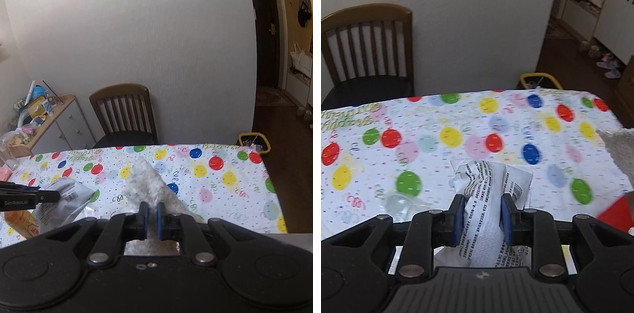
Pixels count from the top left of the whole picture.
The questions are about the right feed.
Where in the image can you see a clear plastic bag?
(401, 205)

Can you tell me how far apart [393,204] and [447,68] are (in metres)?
0.979

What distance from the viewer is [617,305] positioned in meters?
0.043

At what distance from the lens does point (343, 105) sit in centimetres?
89.4

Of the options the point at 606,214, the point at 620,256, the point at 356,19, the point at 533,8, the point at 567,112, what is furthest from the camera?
the point at 533,8

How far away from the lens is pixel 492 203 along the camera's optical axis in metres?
0.141

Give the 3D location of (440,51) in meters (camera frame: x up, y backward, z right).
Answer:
(0.510, -1.081, -0.182)

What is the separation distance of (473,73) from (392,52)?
1.537 feet

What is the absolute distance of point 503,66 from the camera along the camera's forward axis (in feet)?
4.160

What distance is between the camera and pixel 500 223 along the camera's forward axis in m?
0.134

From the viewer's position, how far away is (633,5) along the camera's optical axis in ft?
4.829

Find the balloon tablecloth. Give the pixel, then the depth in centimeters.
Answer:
(356,154), 39.6 centimeters

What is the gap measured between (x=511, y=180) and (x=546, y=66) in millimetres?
1983

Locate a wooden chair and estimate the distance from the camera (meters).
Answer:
(369,54), 0.953 meters

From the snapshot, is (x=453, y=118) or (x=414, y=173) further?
(x=453, y=118)

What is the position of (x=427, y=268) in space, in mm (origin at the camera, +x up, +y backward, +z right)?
(-33, -63, -15)

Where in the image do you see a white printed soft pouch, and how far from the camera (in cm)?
(489, 182), 15.3 cm

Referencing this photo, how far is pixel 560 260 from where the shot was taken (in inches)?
2.57

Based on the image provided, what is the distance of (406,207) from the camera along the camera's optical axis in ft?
1.162

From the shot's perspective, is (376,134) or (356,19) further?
(356,19)

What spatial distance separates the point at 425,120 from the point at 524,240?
0.394 meters
